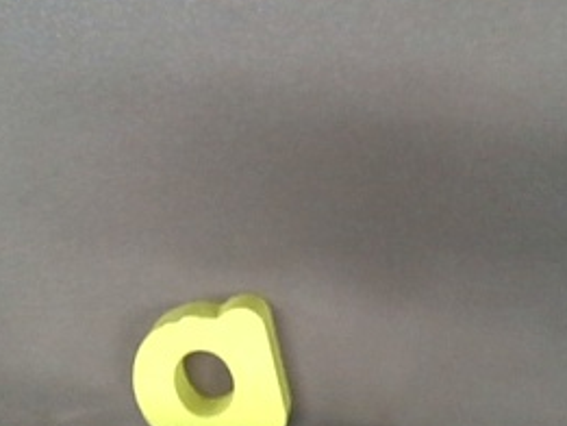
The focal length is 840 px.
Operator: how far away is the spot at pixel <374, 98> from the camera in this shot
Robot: 14.1 cm.
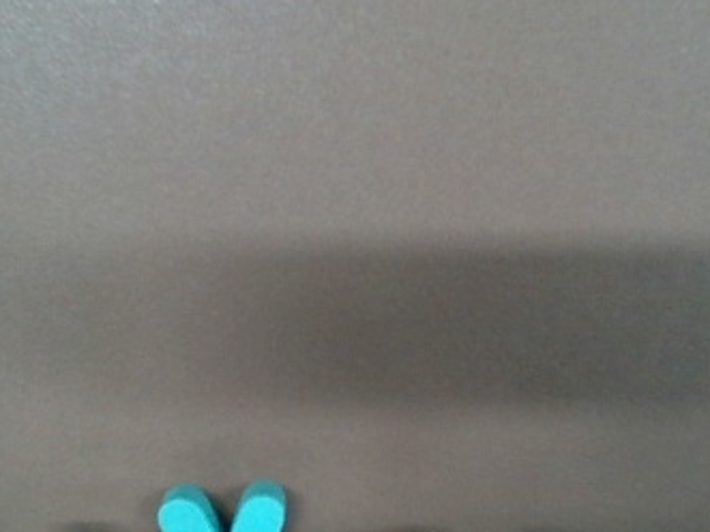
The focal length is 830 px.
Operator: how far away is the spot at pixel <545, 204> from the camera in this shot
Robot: 15.3 cm.
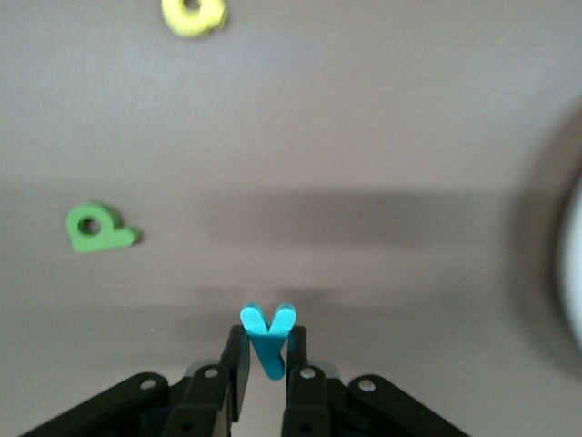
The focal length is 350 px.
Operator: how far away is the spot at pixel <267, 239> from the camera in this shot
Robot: 19.1 cm.
